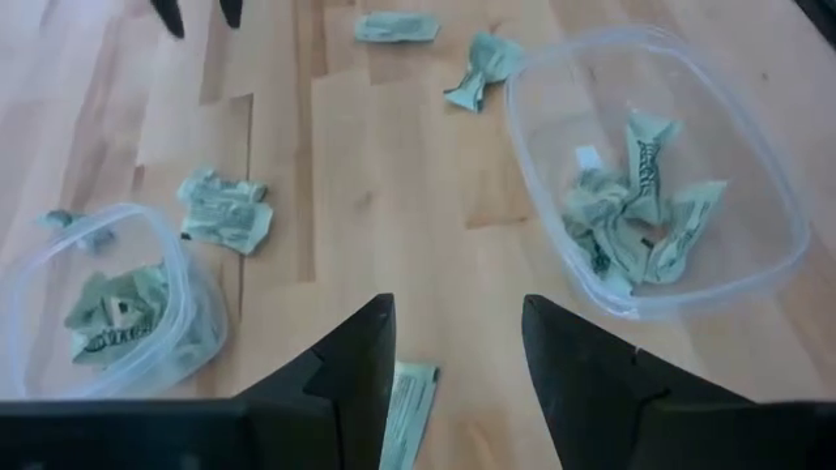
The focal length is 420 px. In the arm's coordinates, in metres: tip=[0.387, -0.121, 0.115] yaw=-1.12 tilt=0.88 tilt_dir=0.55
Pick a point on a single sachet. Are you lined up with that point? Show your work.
Single sachet: pixel (408, 401)
Going straight down, the gripper lands at: (471, 389)
Gap right in the picture ~ -0.029 m
Gap up in the picture ~ -0.005 m
Picture right, in the arm's axes = (cos(yaw), sin(yaw)) = (cos(-1.12), sin(-1.12)) = (0.436, -0.900)
Picture up, in the arm's axes = (-sin(yaw), cos(yaw)) = (0.900, 0.436)
Move = gap right * picture right + gap up * picture up = -0.029 * (0.436, -0.900) + (-0.005) * (0.900, 0.436) = (-0.017, 0.024) m
New position = tip + move = (0.387, -0.121) + (-0.017, 0.024) = (0.370, -0.097) m
Length of the move = sqrt((-0.017)**2 + 0.024**2) = 0.029 m
Lined up (within 0.02 m)? 0.029 >= 0.02, so no
